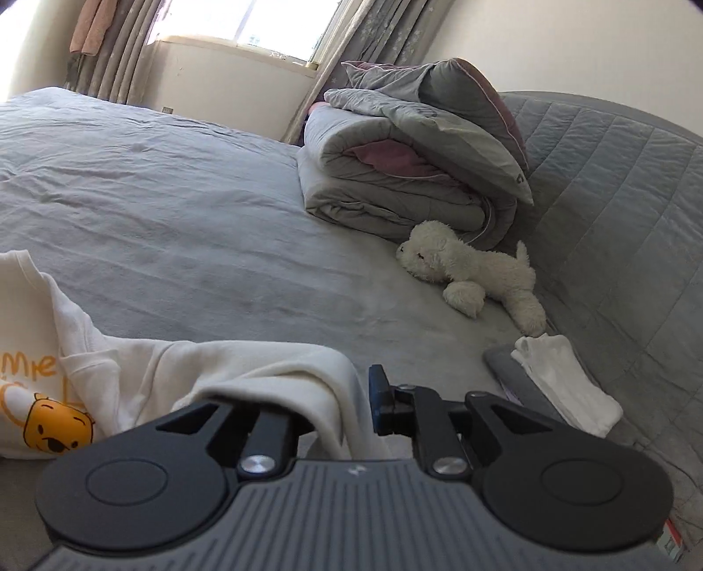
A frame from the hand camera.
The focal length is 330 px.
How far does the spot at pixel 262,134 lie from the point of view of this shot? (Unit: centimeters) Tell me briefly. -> The depth of the spot at pixel 262,134 is 219.3 cm.
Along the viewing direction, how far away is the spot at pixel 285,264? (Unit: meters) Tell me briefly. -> In this image, the depth of the spot at pixel 285,264 is roughly 0.453 m.
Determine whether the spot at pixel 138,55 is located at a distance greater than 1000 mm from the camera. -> Yes
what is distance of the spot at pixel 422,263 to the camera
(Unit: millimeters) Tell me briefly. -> The range from the camera to the spot at pixel 422,263 is 593 mm.
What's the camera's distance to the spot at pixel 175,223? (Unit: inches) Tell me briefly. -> The camera is separated from the spot at pixel 175,223 by 16.5 in.
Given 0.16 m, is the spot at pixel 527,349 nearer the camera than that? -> No
